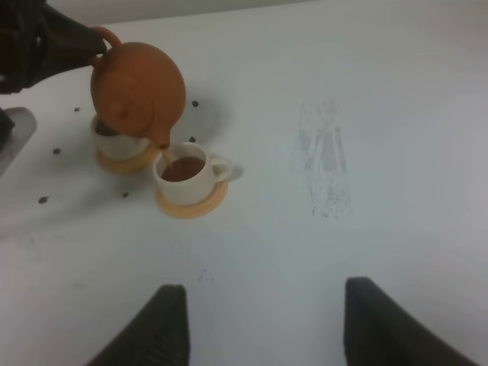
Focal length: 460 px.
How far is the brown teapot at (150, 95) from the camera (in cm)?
36.1
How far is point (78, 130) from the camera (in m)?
0.555
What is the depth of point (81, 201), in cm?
47.9
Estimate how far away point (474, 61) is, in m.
0.544
